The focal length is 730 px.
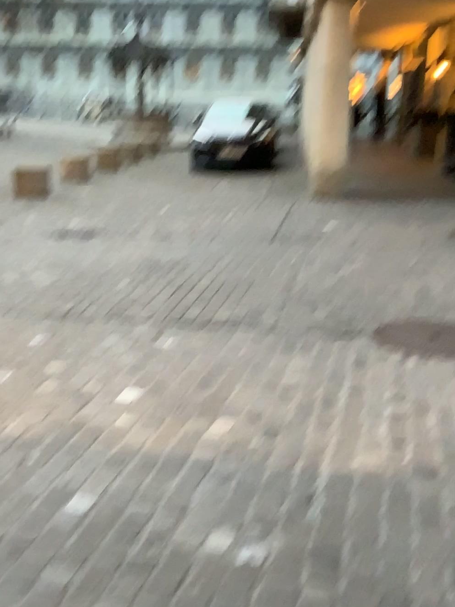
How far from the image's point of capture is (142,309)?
4.50m

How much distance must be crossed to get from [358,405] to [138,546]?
1435 millimetres

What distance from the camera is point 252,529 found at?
2316 mm

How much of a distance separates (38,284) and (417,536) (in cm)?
322

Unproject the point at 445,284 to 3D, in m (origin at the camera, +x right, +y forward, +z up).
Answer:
(1.46, 4.90, 0.12)

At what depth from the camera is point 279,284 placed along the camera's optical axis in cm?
485

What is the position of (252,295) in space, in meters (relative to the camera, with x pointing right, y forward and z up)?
(0.16, 4.69, 0.05)

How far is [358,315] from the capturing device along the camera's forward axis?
14.6 feet

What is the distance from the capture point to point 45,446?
2.92 meters

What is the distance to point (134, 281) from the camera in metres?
4.86

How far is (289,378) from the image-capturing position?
362cm

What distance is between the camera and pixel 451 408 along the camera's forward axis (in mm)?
3296

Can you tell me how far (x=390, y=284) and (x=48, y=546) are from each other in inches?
128

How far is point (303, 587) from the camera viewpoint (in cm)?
204

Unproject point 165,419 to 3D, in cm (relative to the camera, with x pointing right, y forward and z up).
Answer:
(-27, 316, -50)
